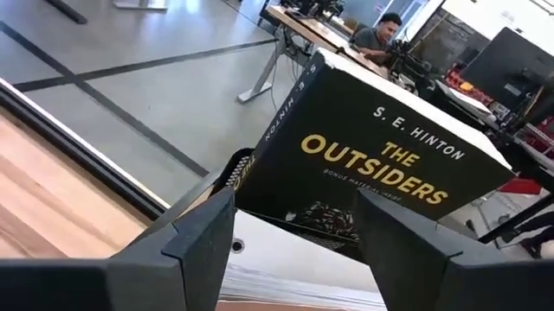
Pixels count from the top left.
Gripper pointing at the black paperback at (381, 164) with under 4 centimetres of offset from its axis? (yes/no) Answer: No.
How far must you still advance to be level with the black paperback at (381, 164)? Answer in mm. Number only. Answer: 57
